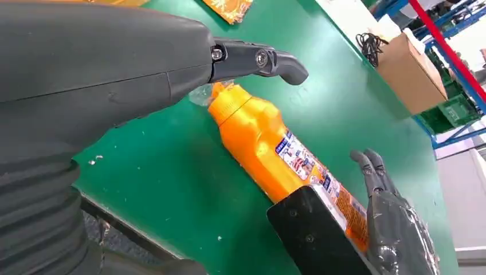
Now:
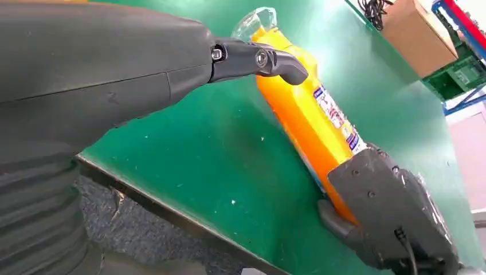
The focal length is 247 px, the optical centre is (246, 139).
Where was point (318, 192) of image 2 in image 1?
hidden
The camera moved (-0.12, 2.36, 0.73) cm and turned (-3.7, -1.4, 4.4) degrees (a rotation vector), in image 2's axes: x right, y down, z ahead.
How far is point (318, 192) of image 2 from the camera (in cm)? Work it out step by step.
Match in image 1: hidden, so can't triangulate
Estimated depth ≈ 33.9 cm
